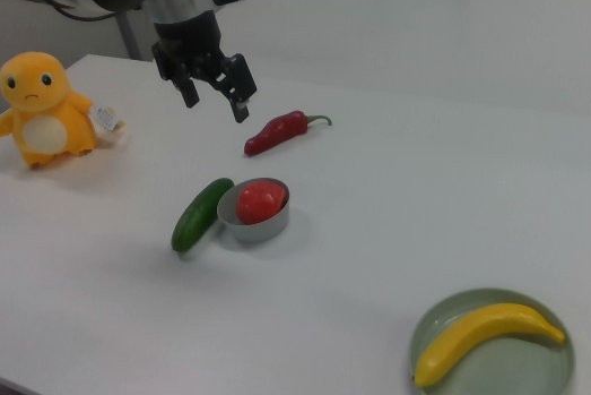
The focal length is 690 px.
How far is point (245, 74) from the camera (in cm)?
89.0
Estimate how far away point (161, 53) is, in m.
0.929
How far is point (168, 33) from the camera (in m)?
0.846
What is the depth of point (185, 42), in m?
0.852
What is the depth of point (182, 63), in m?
0.904
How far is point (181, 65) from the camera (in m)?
0.907
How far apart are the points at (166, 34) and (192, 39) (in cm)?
3.2
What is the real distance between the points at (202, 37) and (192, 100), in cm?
15.0
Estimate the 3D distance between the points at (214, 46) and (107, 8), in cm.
17.5
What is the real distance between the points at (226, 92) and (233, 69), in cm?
4.6
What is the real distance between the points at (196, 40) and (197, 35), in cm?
0.6
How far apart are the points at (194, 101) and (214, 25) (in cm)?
15.7
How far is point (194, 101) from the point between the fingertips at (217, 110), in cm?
4.3
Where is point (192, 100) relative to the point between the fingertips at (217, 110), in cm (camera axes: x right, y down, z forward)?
-3.9, -1.5, 1.5
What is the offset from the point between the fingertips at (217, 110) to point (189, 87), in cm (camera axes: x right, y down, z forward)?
-4.1, -3.2, 0.3
